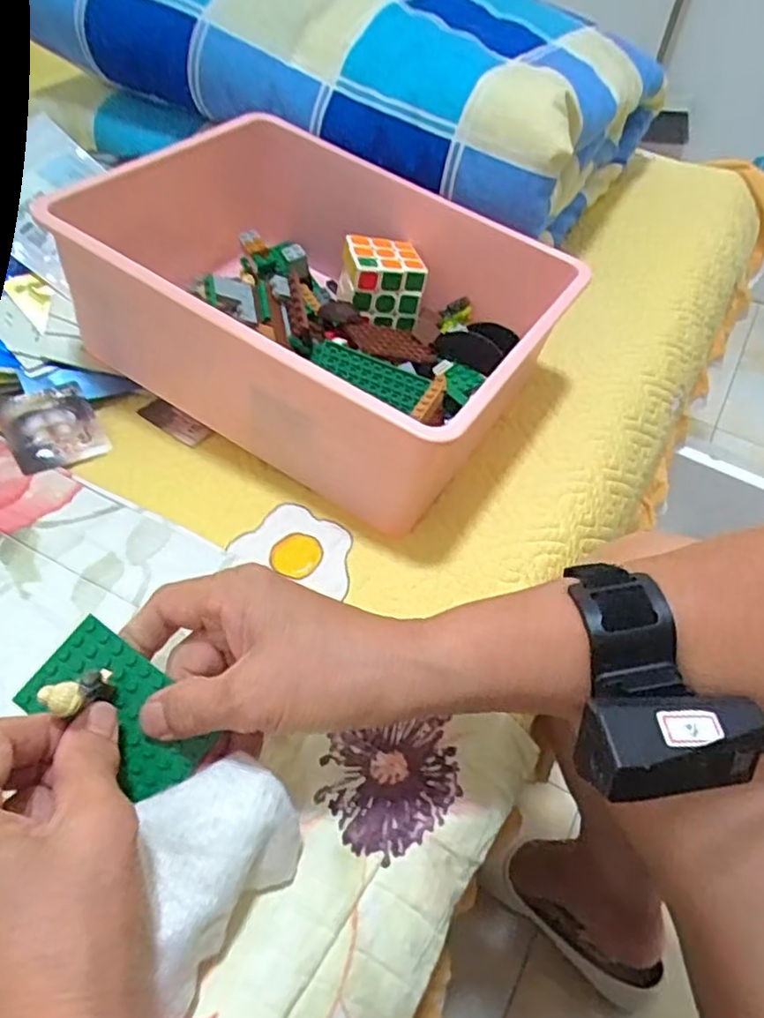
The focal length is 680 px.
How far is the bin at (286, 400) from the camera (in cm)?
49.4
